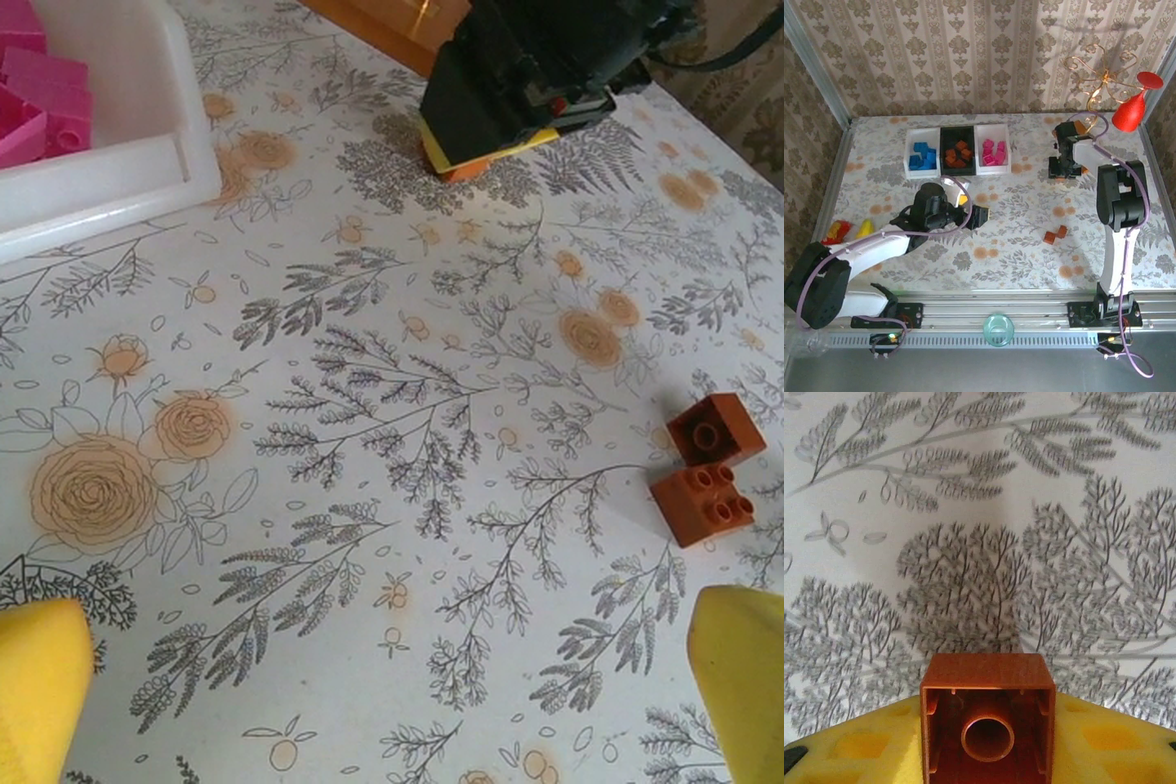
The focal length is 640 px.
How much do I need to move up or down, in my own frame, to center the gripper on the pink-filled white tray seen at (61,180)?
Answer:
Up by 42 mm.
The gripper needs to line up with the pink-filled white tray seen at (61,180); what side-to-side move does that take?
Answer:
Left by 114 mm.
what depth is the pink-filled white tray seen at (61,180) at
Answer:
223 mm.
